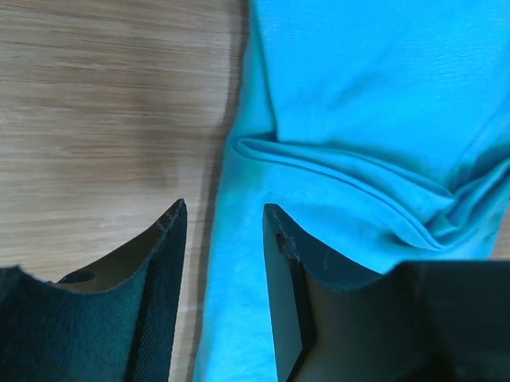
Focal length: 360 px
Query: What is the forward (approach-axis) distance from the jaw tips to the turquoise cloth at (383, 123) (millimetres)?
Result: 41 millimetres more.
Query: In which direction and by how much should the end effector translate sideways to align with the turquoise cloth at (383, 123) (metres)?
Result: Approximately 0.074 metres to the right.
